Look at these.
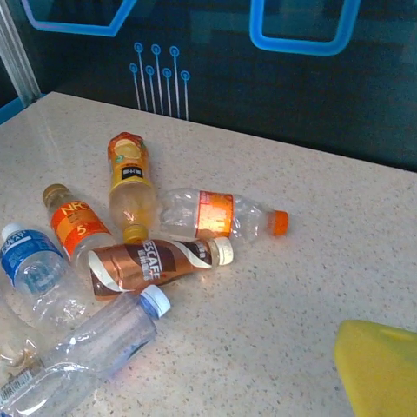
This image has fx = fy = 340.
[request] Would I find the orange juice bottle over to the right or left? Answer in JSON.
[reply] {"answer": "left"}
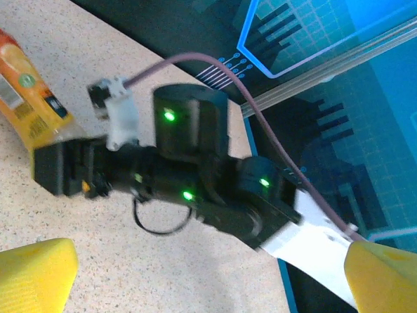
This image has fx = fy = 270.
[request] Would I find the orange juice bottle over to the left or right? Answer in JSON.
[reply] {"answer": "left"}
